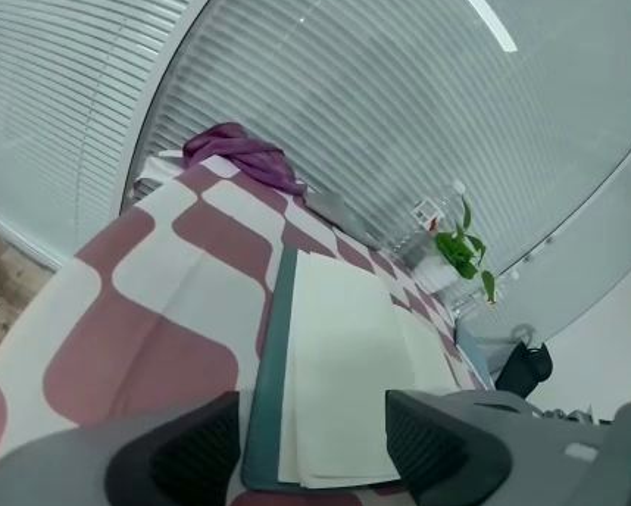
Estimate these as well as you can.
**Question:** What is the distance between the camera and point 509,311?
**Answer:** 82.1 centimeters

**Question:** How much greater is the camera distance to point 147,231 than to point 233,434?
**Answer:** 7.2 centimeters

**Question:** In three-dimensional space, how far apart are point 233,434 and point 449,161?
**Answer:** 62.2 centimeters

